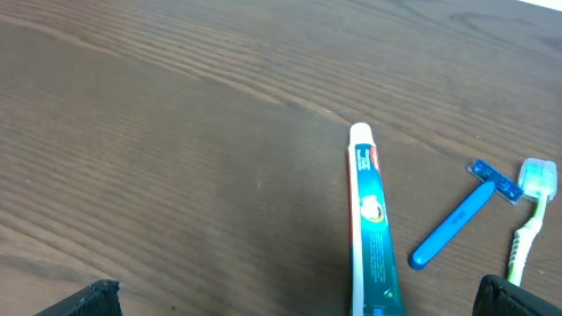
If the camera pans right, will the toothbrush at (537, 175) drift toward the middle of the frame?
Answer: yes
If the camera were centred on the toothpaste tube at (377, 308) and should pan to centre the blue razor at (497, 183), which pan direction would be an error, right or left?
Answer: left
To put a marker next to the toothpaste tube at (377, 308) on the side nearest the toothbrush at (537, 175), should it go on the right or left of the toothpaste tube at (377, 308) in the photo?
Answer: right
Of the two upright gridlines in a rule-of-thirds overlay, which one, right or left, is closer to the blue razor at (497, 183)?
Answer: right
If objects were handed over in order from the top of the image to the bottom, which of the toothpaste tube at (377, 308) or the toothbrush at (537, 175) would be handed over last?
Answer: the toothpaste tube
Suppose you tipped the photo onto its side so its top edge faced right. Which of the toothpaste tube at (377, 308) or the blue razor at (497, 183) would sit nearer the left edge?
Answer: the toothpaste tube
